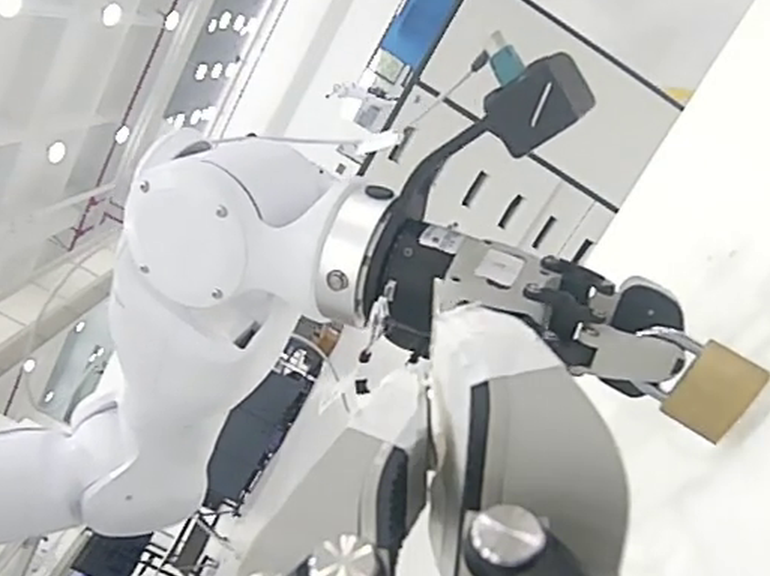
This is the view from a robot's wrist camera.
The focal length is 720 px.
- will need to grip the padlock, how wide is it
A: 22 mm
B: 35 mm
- B
